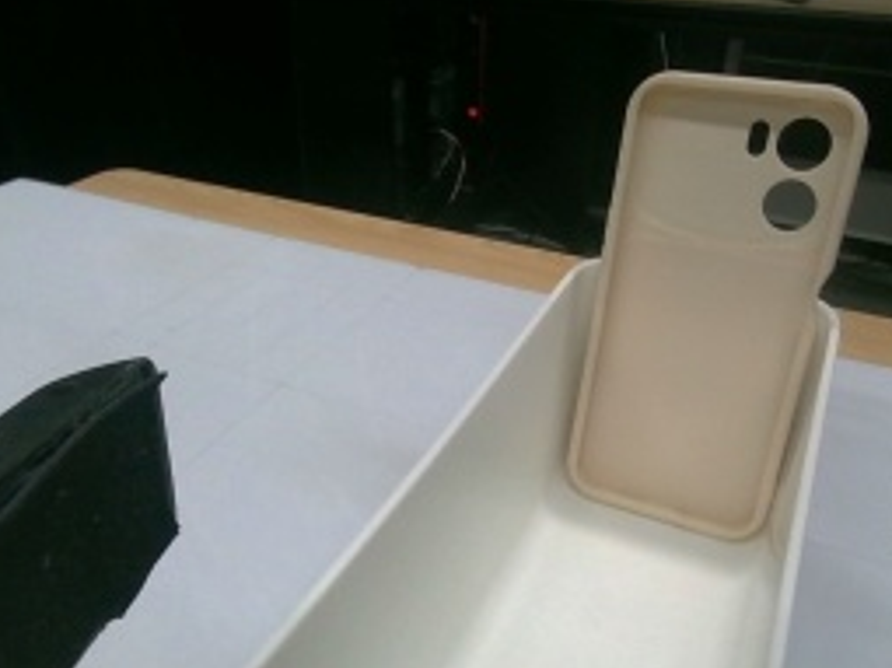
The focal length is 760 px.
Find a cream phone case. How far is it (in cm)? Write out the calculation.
Location: (743, 145)
Endpoints: (651, 511), (758, 80)
Size in pixels = sqrt((758 - 651)**2 + (511 - 80)**2) = 444 px
Physical size ~ 17.0 cm
Depth = focal length * physical size / size in pixels = 760 * 17.0 / 444 = 29.1 cm
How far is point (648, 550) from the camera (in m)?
0.303
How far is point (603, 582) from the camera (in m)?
0.291
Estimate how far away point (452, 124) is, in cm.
211.9
